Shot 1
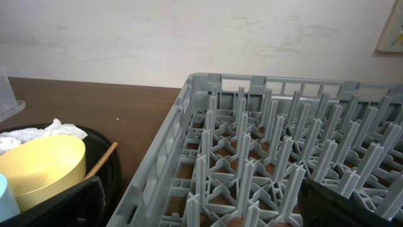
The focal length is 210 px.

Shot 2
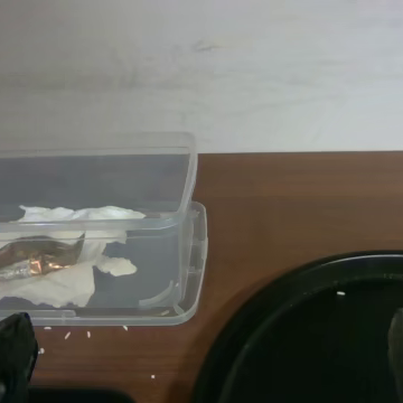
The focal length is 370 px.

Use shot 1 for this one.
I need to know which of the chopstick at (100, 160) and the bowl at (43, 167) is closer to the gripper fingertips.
the chopstick
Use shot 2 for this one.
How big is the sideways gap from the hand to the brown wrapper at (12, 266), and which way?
left: 187 millimetres
